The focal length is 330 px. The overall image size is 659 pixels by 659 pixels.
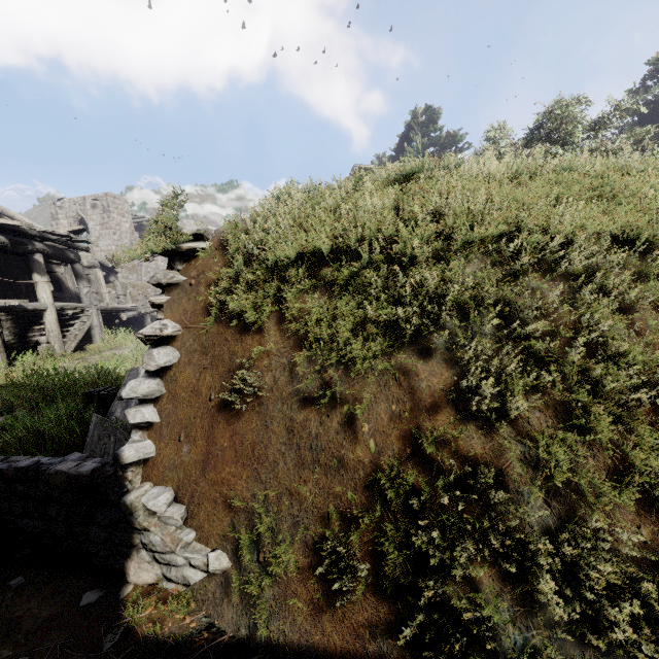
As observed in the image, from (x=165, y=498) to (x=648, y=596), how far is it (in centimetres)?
295

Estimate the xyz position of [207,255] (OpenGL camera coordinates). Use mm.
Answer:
(-1196, 721, -3229)

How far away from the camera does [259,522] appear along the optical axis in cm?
235

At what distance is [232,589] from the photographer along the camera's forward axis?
2.21 m

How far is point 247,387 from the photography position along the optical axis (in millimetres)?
2680

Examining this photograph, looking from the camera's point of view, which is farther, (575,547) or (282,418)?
(282,418)

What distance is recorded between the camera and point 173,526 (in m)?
2.66

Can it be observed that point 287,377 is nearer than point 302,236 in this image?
Yes

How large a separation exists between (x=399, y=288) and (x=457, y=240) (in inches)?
27.2

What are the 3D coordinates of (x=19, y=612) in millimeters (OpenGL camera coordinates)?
(-2332, -2123, -2475)

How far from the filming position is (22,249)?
11.5m

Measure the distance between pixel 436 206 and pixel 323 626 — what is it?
284cm

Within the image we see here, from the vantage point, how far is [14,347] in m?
12.7

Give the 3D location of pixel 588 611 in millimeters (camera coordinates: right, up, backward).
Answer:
(1146, -1246, -1458)

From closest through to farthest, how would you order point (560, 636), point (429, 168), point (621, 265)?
1. point (560, 636)
2. point (621, 265)
3. point (429, 168)

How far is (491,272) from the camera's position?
238 centimetres

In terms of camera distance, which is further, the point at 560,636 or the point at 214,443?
the point at 214,443

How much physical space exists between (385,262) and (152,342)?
2202 millimetres

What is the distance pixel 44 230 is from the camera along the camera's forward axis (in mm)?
11867

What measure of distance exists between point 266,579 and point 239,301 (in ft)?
6.85

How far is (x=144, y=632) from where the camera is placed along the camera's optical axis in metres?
2.26

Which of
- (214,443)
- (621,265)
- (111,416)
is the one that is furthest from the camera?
(111,416)

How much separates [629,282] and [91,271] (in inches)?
876
